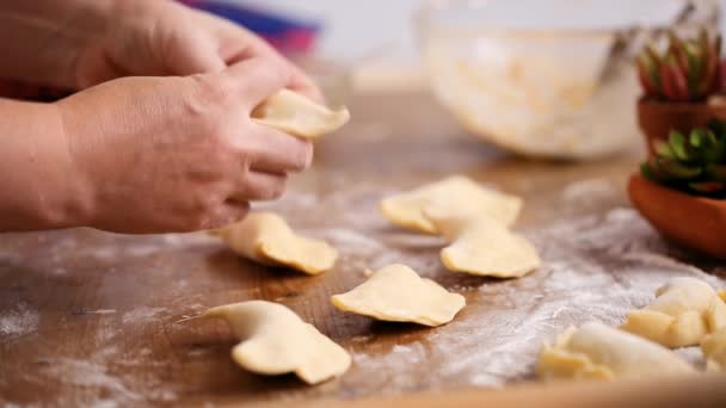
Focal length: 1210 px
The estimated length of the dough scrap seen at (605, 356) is 7.0 centimetres.
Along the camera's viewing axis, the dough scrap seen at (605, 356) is 54.3 centimetres out.
